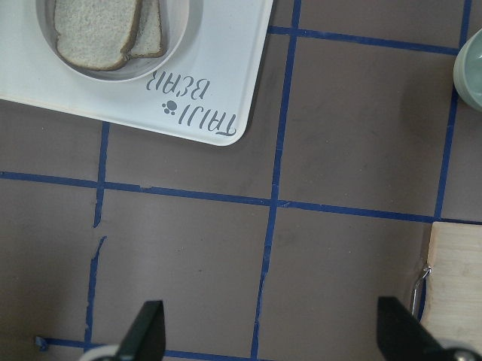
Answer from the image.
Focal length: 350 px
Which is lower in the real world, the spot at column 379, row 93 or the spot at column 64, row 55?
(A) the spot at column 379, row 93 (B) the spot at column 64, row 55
A
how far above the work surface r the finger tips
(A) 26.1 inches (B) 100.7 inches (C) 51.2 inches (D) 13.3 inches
D
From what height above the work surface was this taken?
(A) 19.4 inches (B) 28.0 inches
A
